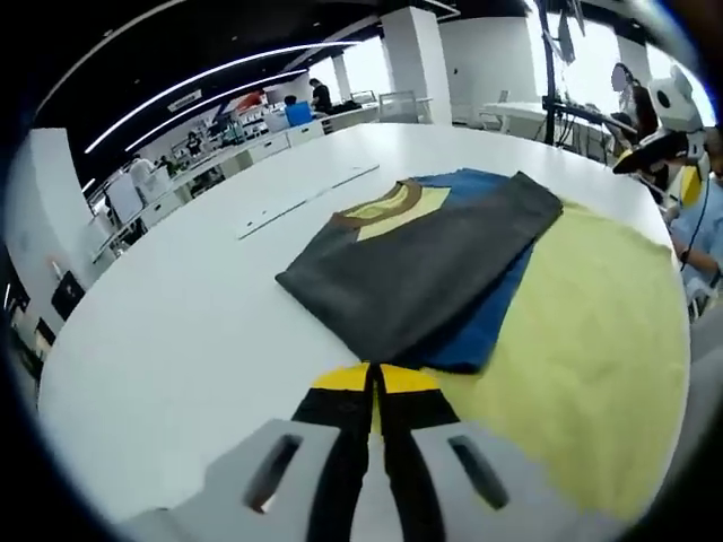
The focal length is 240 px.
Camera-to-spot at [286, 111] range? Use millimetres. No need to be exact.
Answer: about 2017 millimeters
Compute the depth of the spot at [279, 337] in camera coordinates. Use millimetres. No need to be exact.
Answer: about 181 millimeters
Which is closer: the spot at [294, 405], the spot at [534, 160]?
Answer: the spot at [294, 405]
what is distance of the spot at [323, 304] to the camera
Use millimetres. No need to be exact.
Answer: about 191 millimeters
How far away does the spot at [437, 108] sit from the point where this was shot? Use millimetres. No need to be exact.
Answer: about 3470 millimeters
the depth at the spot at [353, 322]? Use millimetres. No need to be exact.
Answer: about 170 millimeters
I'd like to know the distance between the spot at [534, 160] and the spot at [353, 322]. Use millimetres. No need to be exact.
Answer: about 490 millimeters
